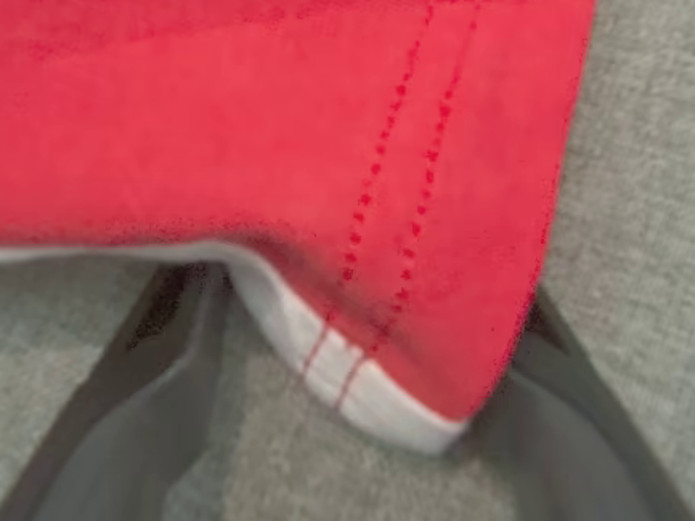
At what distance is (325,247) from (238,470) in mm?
31

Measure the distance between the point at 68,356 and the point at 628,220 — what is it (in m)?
0.071

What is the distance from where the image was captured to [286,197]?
0.264 feet

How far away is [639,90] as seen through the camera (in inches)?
3.90

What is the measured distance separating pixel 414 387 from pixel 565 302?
22 millimetres

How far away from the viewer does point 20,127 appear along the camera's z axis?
81mm

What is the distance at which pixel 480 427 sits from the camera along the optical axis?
89mm

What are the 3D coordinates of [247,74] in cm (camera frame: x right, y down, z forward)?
(-1.1, -2.0, 8.4)

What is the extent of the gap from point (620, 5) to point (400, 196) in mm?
46

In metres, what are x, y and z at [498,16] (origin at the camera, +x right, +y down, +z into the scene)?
(0.018, -0.028, 0.090)

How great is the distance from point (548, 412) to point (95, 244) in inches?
1.89

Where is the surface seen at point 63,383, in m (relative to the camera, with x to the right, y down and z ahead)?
(-0.036, 0.016, 0.100)

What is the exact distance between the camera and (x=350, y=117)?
8.4cm

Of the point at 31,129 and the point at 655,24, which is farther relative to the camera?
the point at 655,24

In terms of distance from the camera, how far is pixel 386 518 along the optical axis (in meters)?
0.090

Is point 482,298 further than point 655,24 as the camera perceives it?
No

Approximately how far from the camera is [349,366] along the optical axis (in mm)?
85

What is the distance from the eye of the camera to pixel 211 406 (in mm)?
89

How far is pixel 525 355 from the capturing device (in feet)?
0.273

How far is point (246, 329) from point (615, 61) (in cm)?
5.8
